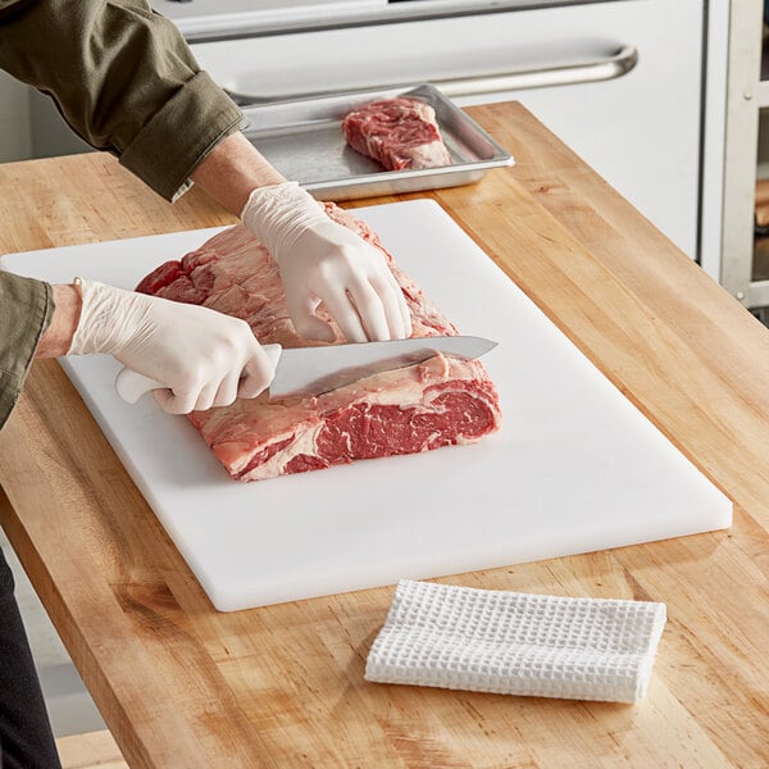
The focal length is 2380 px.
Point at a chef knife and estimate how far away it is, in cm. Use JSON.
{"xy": [333, 364], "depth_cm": 234.7}
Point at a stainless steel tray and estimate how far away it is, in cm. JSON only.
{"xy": [350, 171], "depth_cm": 292.5}
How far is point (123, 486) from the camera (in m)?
2.322
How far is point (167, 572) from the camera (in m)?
2.204
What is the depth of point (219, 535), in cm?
223.0
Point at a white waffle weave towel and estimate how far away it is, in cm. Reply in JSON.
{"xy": [517, 642], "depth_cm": 207.2}
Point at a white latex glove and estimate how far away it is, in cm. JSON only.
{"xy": [173, 347], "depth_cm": 224.6}
